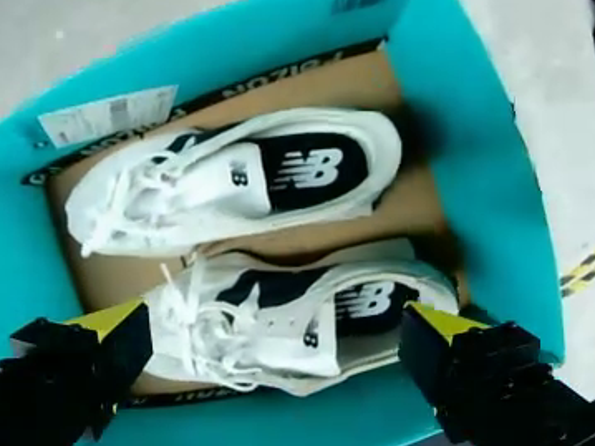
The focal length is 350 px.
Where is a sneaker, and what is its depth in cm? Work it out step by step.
Pixel: (173, 191)
Endpoints: (223, 128), (244, 234)
Apparent size = √((244 − 223)² + (234 − 128)²) = 108 px
Physical size ≈ 7.2 cm
Distance from the camera = focal length × physical size / apparent size = 350 × 7.2 / 108 = 23.3 cm
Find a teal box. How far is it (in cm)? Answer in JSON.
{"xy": [266, 435], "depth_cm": 21.3}
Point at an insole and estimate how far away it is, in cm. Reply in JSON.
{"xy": [310, 166], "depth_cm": 27.5}
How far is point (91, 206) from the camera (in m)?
0.26
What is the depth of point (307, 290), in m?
0.23
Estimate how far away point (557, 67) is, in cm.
30.3
